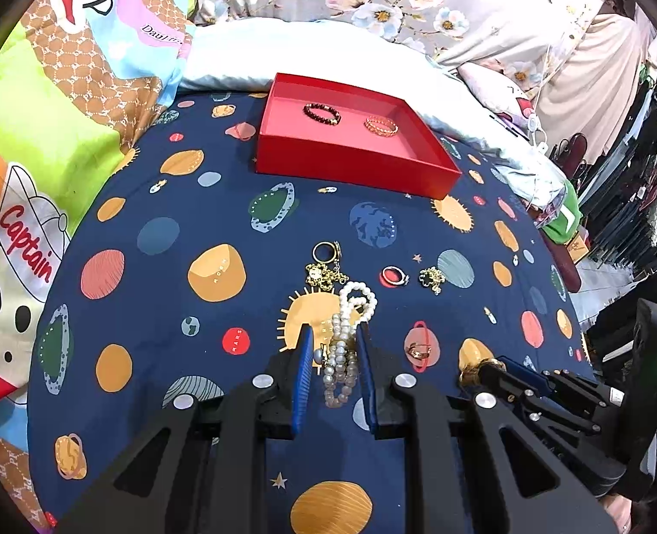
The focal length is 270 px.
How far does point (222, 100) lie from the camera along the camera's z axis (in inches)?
13.94

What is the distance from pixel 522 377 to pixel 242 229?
0.266 m

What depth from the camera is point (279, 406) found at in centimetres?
7.3

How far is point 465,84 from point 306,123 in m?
1.110

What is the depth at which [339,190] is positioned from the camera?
0.276 metres

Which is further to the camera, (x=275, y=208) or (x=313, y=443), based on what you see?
(x=275, y=208)

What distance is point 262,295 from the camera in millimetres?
193

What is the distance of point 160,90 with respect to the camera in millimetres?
271

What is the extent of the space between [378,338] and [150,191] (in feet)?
0.841

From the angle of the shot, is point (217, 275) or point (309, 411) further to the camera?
point (217, 275)

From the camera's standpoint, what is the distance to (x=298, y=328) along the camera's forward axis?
18.6 centimetres

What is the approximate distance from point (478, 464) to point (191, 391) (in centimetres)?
16.1

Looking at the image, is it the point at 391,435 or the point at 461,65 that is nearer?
the point at 391,435

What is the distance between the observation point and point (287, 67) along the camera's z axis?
40.7 centimetres

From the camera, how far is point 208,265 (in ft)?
0.631

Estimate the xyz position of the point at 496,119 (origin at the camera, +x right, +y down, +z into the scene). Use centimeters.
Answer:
(65.7, -57.6, 76.4)

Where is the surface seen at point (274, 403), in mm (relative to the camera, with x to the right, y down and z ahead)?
(-17, 43, 74)

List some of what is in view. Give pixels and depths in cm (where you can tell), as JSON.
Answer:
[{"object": "white pillow", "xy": [325, 46], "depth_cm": 62.7}, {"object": "silver ring", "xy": [395, 276]}, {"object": "gold bangle", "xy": [380, 125]}, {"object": "dark bead bracelet", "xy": [321, 114]}, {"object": "red tray", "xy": [350, 165], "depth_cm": 26.6}, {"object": "cartoon-print blanket", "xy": [53, 110]}]
